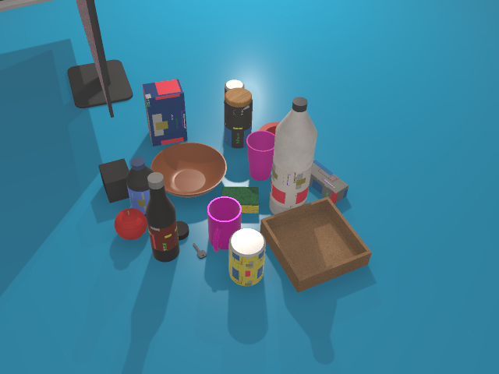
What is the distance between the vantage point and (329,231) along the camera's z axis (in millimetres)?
1182

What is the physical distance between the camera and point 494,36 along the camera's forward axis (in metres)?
1.843

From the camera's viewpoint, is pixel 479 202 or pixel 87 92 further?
pixel 87 92

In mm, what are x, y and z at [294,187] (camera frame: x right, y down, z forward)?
(99, 1, 1130)

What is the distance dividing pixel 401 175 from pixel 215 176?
1.584ft

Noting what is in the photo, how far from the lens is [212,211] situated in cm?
113.3

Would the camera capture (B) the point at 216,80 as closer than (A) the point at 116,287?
No

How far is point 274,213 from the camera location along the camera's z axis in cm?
121.7

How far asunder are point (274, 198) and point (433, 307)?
413 mm

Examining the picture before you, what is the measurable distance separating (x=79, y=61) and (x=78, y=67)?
0.161 feet

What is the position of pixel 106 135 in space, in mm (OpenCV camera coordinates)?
(-392, -140, 1398)

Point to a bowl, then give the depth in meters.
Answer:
(189, 168), 1.312 meters

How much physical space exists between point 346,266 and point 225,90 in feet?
1.869

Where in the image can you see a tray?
(314, 243)

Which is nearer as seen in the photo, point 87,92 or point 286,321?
point 286,321

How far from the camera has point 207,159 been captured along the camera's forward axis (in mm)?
1312

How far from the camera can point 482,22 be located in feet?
6.263

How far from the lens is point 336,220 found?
1.184 metres

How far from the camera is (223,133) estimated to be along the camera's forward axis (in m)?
1.420
